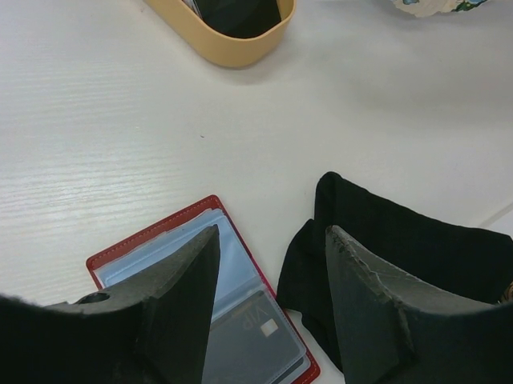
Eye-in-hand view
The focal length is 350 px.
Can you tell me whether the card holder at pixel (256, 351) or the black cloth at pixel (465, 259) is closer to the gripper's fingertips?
The card holder.
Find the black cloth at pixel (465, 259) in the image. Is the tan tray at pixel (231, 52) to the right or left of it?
Left.
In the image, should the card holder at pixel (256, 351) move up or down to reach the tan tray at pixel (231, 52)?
Up.
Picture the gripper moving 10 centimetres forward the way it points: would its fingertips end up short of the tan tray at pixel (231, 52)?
Yes.
